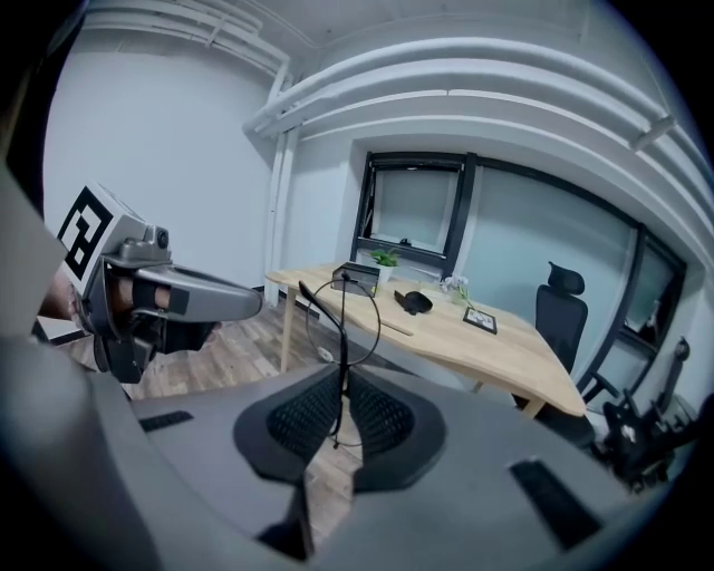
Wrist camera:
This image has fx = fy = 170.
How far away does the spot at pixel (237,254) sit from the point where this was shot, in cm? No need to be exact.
About 179cm from the camera.
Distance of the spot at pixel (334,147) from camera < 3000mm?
Yep.
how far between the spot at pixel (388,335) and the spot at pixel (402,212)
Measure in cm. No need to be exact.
Estimated: 137cm.
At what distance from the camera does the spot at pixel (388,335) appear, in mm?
The depth is 491mm.
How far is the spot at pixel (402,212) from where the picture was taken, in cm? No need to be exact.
Roughly 150cm.
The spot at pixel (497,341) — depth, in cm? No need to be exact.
The spot at pixel (497,341) sits about 50cm away.
